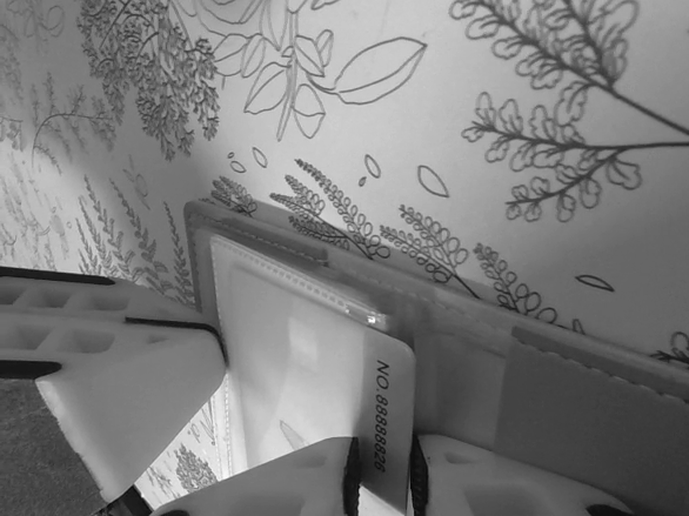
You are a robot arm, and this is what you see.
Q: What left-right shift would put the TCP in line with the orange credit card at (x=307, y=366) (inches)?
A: left by 0.7 inches
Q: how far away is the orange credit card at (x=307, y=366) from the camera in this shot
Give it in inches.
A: ~4.1 inches
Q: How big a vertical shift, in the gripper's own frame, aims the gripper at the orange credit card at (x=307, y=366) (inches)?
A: up by 0.4 inches
